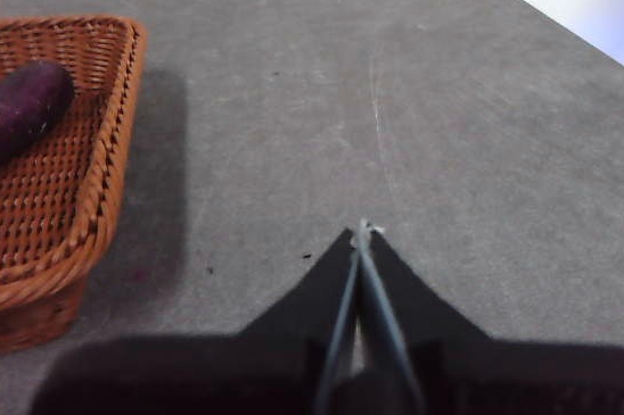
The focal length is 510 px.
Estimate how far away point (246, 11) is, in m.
0.642
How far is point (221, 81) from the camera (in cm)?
47.8
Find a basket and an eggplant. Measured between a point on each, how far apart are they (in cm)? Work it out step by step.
Basket: pixel (56, 196), depth ≈ 31.0 cm
Eggplant: pixel (31, 99), depth ≈ 33.4 cm
Offset in the image plane ≈ 6.8 cm
Depth offset = 33.4 - 31.0 = 2.4 cm
Straight-line distance = √(offset in the image plane² + depth offset²) = √(6.8² + 2.4²) = 7.2 cm
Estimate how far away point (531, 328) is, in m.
0.269
